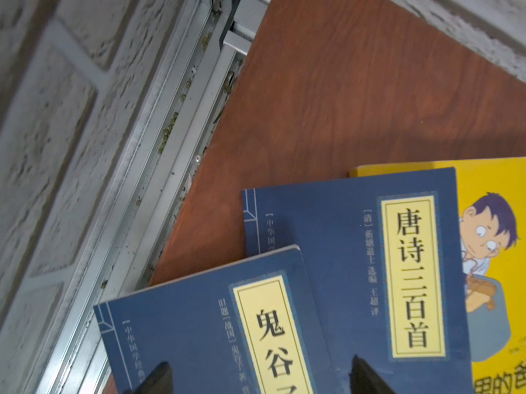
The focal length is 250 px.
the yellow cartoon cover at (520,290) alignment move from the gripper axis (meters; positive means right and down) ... [0.171, 0.023]
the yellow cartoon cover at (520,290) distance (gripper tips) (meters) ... 0.185
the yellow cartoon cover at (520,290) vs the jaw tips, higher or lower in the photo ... higher
